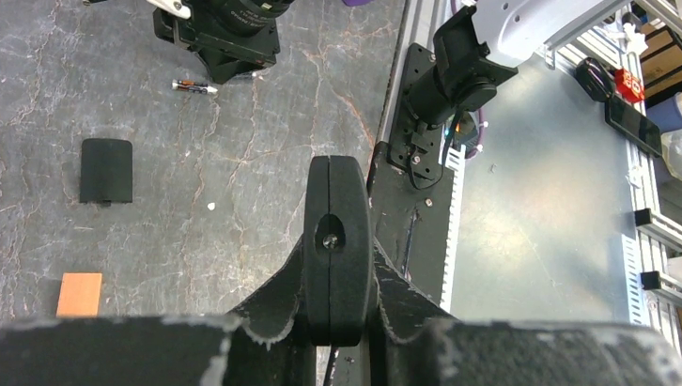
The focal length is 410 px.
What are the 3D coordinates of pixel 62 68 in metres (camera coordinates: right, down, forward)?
(-0.246, -0.111, 0.356)

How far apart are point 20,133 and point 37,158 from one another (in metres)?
0.024

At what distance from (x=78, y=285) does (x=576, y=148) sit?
2.359 feet

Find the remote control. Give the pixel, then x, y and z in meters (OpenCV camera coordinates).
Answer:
(634, 125), at (0.569, -0.131, 0.768)

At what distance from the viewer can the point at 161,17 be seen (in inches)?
11.46

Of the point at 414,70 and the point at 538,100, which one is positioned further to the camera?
the point at 538,100

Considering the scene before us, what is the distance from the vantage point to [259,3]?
0.943 ft

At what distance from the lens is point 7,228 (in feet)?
0.997

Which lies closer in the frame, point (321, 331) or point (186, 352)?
point (186, 352)

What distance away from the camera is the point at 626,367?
0.032m

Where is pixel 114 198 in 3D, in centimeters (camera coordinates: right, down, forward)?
(-18.9, 0.5, 33.8)

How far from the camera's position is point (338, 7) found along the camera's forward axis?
53.4 cm

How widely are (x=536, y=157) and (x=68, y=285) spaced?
61.0 centimetres

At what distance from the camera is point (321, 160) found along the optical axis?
84 mm

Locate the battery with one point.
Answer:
[194, 84]

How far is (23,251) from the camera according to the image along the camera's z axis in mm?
304

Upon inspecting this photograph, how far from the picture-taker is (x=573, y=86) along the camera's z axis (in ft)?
2.418
